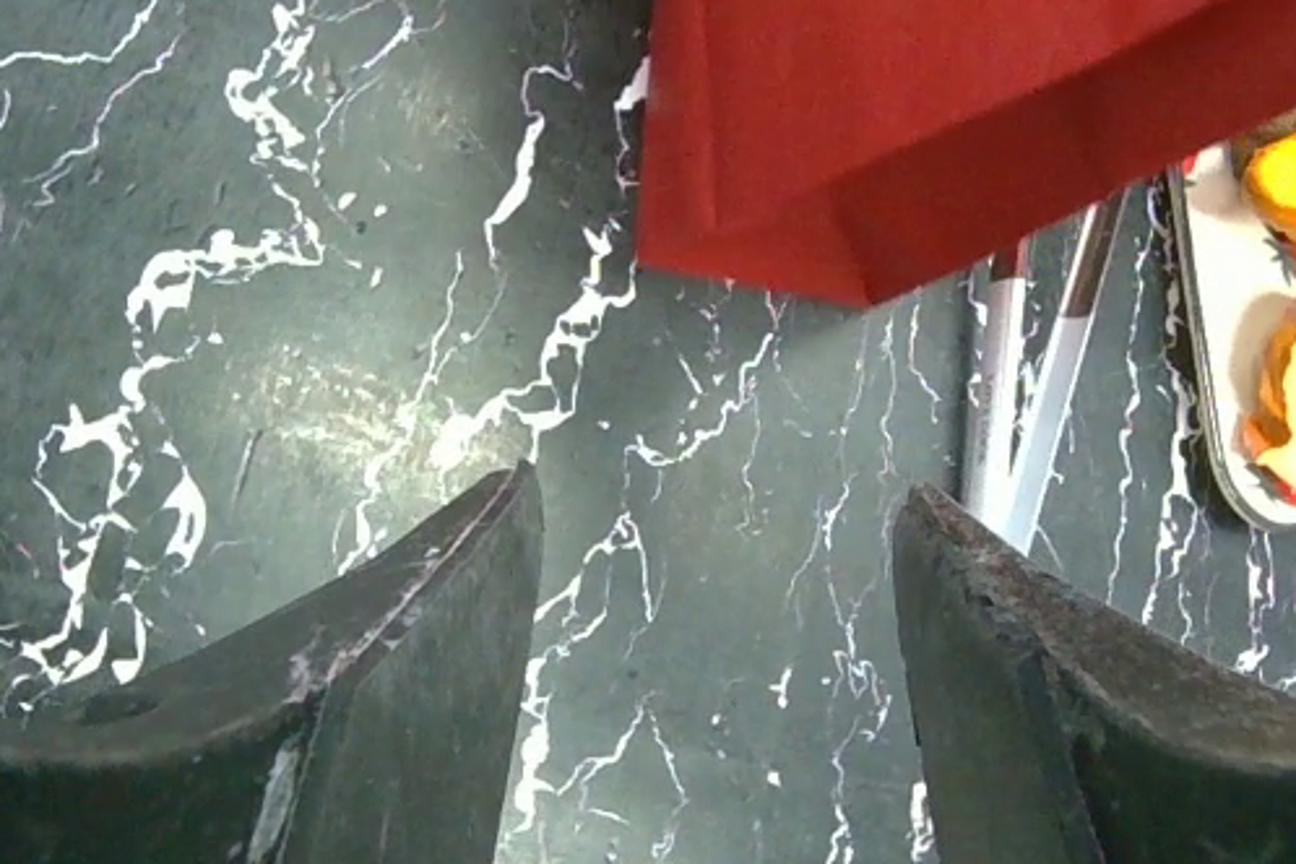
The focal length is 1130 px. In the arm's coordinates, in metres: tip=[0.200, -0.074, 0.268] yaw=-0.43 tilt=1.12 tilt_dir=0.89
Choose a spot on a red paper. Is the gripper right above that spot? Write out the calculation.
Red paper: at (979, 3)
Going straight down, the gripper lands at: (366, 547)
Error right in the image ~ 0.101 m
Error up in the image ~ 0.128 m
Image right, in the arm's axes = (cos(yaw), sin(yaw)) = (cos(-0.43), sin(-0.43)) = (0.909, -0.417)
Image up, in the arm's axes = (-sin(yaw), cos(yaw)) = (0.417, 0.909)
Move = error right * image right + error up * image up = 0.101 * (0.909, -0.417) + 0.128 * (0.417, 0.909) = (0.145, 0.074) m
Goal = tip + move = (0.200, -0.074) + (0.145, 0.074) = (0.345, 0.000) m
Length of the move = sqrt(0.145**2 + 0.074**2) = 0.163 m
Lined up (within 0.02 m)? 0.163 >= 0.02, so no
